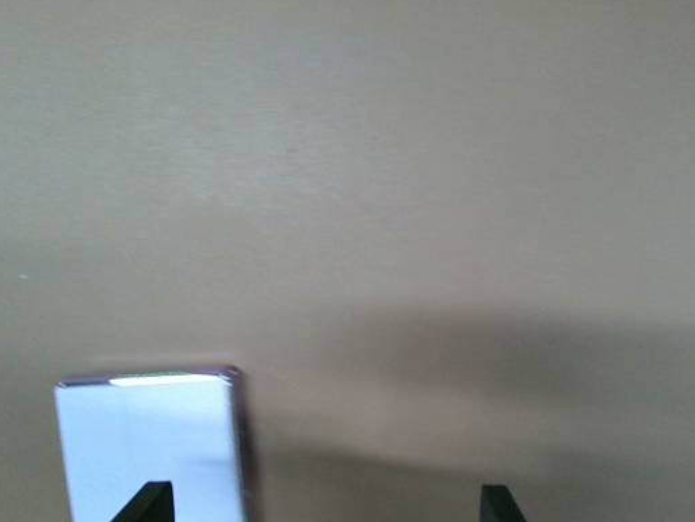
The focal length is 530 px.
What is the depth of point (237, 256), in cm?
22.1
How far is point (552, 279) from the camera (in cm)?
21.3
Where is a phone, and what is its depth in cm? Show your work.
Pixel: (170, 426)
Edge pixels: (66, 479), (246, 466)
Span in the image = √((246 − 66)² + (479 − 466)²) = 180 px
Physical span ≈ 7.6 cm
Depth = focal length × physical span / span in the image = 530 × 7.6 / 180 = 22.4 cm
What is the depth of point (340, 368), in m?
0.22
